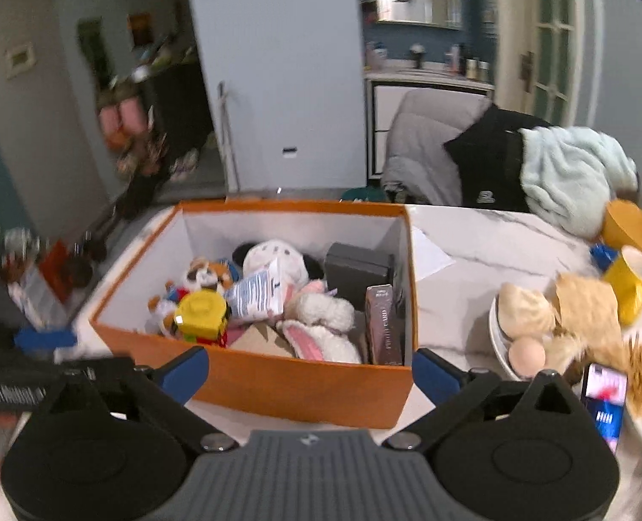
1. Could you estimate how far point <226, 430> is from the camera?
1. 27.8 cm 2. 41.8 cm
1
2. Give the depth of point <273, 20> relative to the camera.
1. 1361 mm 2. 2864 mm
1
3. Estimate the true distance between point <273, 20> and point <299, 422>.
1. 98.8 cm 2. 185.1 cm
2
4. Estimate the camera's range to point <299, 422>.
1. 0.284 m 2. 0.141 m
1
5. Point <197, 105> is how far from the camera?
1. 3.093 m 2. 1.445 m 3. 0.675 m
1
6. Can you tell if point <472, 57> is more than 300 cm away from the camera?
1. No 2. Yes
1
